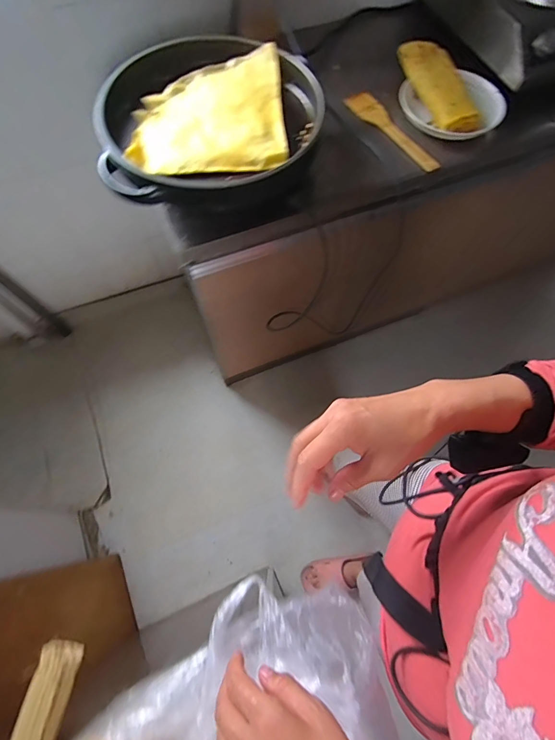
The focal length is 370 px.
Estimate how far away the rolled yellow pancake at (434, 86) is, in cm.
73.4
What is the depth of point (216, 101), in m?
0.615
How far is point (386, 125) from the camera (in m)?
0.730
